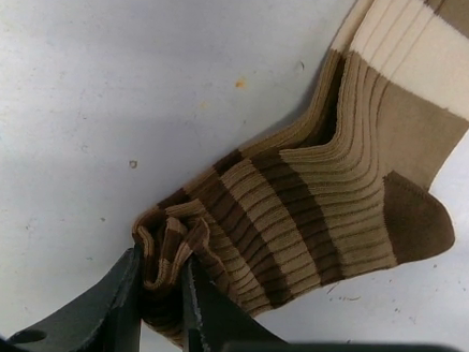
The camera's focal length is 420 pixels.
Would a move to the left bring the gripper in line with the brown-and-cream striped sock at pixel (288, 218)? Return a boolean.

False

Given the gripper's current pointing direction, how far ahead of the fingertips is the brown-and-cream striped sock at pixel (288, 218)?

About 0.019 m

